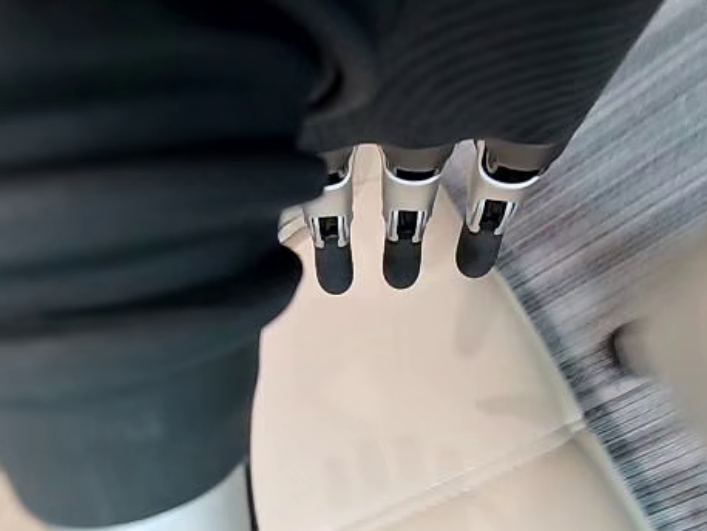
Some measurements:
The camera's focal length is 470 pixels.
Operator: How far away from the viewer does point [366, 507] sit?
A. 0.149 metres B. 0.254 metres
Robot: B
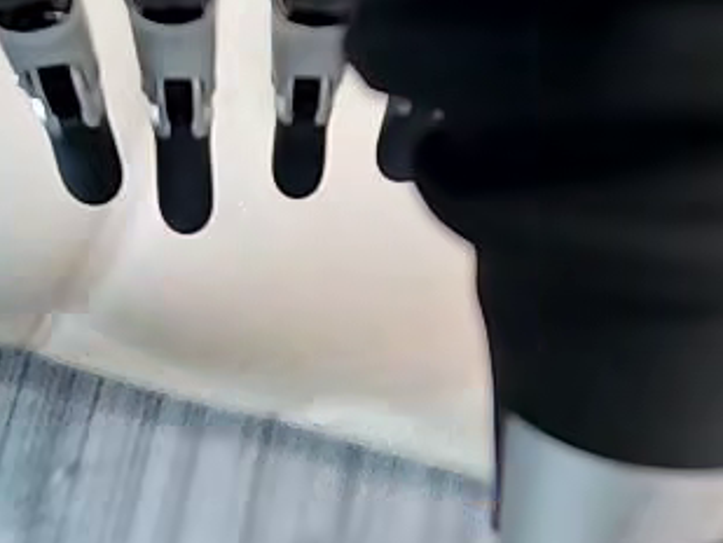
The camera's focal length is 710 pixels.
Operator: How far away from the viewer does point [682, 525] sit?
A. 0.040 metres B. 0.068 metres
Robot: B
